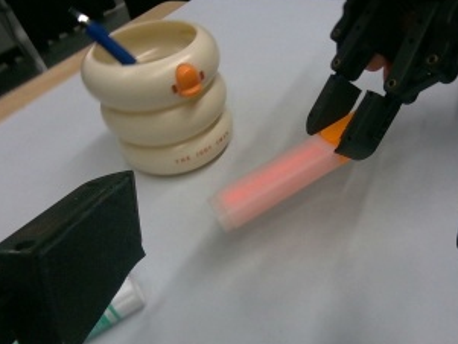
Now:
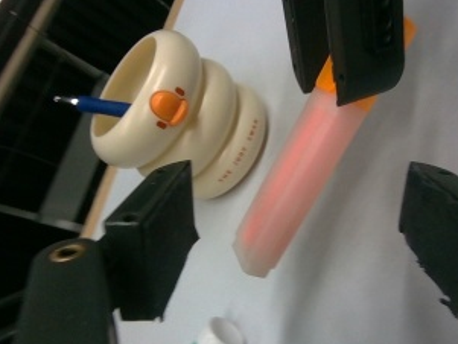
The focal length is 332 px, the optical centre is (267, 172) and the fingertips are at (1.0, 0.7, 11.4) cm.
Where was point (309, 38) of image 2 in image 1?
[333, 105]
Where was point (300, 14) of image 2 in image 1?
[337, 91]
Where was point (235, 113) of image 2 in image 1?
[217, 118]
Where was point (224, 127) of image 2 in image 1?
[207, 122]
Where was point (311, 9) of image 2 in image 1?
[346, 92]
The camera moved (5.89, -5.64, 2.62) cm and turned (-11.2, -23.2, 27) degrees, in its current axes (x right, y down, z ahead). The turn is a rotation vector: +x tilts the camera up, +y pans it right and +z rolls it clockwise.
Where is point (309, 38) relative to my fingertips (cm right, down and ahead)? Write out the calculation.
Same point in image 1: (333, 105)
Lens distortion: small
Without the rotation = (333, 105) rotated by (11.2, 23.2, -27) degrees = (432, -48)
Parallax in x = 432 - 309 = 123 px
Pixels from centre = 432 - 267 = 165 px
Depth = (focal length × move right - pixels from centre × move ahead) / parallax = (332 × 5.89 - 165 × 2.62) / 123 = (1955.48 - 432.3) / 123 = 1523.18 / 123 = 12.4 cm
Right of the camera = (x - centre x) × depth / focal length = (309 - 267) × 12.4 / 332 = 1.6 cm
Down from the camera = (y - centre y) × depth / focal length = (38 - 172) × 12.4 / 332 = -5.0 cm
Offset = (right, down, depth) - fingertips = (1.6, -5.0, 12.4) - (1.0, 0.7, 11.4) = (0.6, -5.7, 1.0) cm
Between the fingers? no
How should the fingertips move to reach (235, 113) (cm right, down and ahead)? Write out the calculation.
Same point in image 1: (217, 118)
Lens distortion: small
Without the rotation = (217, 118) rotated by (11.2, 23.2, -27) degrees = (313, 48)
Parallax in x = 313 - 235 = 78 px
Pixels from centre = 313 - 267 = 46 px
Depth = (focal length × move right - pixels from centre × move ahead) / parallax = (332 × 5.89 - 46 × 2.62) / 78 = (1955.48 - 120.52) / 78 = 1834.96 / 78 = 23.5 cm
Right of the camera = (x - centre x) × depth / focal length = (235 - 267) × 23.5 / 332 = -2.3 cm
Down from the camera = (y - centre y) × depth / focal length = (113 - 172) × 23.5 / 332 = -4.2 cm
Offset = (right, down, depth) - fingertips = (-2.3, -4.2, 23.5) - (1.0, 0.7, 11.4) = (-3.3, -4.9, 12.1) cm
Between the fingers? no
